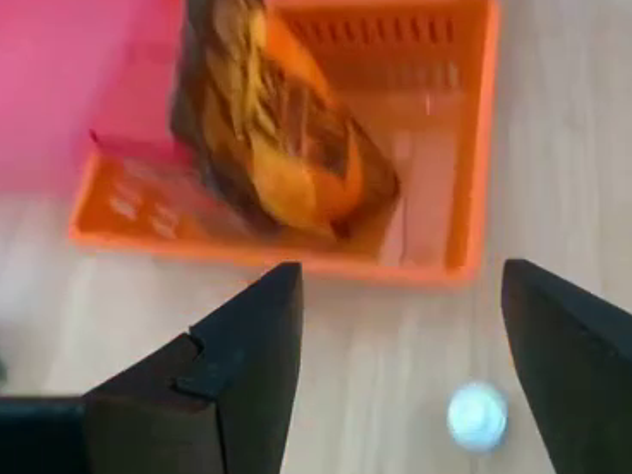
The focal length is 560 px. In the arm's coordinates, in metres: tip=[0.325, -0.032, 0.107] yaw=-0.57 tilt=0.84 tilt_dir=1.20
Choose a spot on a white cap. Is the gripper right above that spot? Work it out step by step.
White cap: pixel (478, 406)
Going straight down, the gripper lands at: (440, 367)
Gap right in the image ≈ 0.012 m
Gap up in the image ≈ -0.016 m
Image right, in the arm's axes = (cos(yaw), sin(yaw)) = (cos(-0.57), sin(-0.57)) = (0.842, -0.540)
Image up, in the arm's axes = (-sin(yaw), cos(yaw)) = (0.540, 0.842)
Move = gap right * image right + gap up * image up = 0.012 * (0.842, -0.540) + (-0.016) * (0.540, 0.842) = (0.001, -0.020) m
New position = tip + move = (0.325, -0.032) + (0.001, -0.020) = (0.326, -0.052) m
Distance to move = sqrt(0.001^2 + (-0.020)^2) = 0.02002 m
Lined up (within 0.02 m)? 0.02002 >= 0.02, so no
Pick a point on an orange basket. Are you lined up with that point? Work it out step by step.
Orange basket: pixel (402, 40)
Going straight down, the gripper lands at: (440, 367)
Gap right in the image ≈ -0.004 m
Gap up in the image ≈ 0.122 m
Image right, in the arm's axes = (cos(yaw), sin(yaw)) = (cos(-0.57), sin(-0.57)) = (0.842, -0.540)
Image up, in the arm's axes = (-sin(yaw), cos(yaw)) = (0.540, 0.842)
Move = gap right * image right + gap up * image up = -0.004 * (0.842, -0.540) + 0.122 * (0.540, 0.842) = (0.063, 0.105) m
New position = tip + move = (0.325, -0.032) + (0.063, 0.105) = (0.388, 0.073) m
Distance to move = sqrt(0.063^2 + 0.105^2) = 0.122 m
Lined up (within 0.02 m)? 0.122 >= 0.02, so no
